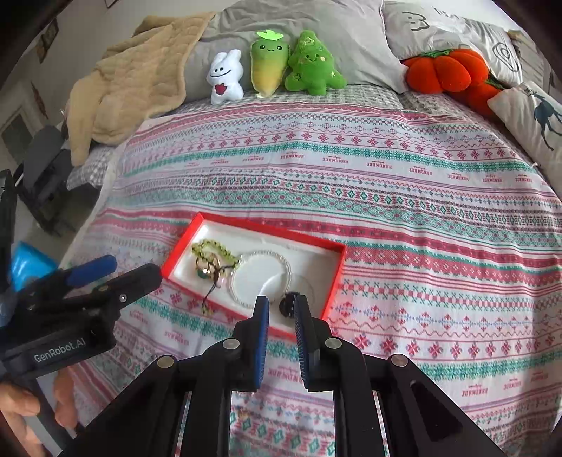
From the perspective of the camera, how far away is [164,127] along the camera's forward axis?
0.459 meters

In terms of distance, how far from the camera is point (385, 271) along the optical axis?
0.718ft

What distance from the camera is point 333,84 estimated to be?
1.466 ft

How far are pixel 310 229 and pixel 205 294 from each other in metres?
0.143

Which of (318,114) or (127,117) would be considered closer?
(318,114)

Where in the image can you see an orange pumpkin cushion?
[439, 71]

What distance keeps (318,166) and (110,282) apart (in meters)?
0.308

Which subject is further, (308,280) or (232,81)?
(232,81)

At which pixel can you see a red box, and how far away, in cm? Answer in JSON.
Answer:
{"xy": [335, 277], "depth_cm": 17.4}

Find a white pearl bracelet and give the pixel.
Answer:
[286,263]

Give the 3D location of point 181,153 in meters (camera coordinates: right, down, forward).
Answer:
(-0.225, -0.210, 0.412)

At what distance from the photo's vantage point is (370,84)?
499 mm

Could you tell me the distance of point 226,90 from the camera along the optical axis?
1.617 ft

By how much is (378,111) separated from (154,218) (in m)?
0.461

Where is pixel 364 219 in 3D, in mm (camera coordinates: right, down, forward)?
(100, -34, 249)

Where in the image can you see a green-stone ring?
(203, 272)

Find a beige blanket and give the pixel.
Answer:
(133, 84)

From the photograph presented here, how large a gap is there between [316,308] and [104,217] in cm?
47.6

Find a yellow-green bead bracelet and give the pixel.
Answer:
(212, 244)

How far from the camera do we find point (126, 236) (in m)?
0.317

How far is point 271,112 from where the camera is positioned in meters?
0.380

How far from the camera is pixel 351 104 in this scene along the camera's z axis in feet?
1.170
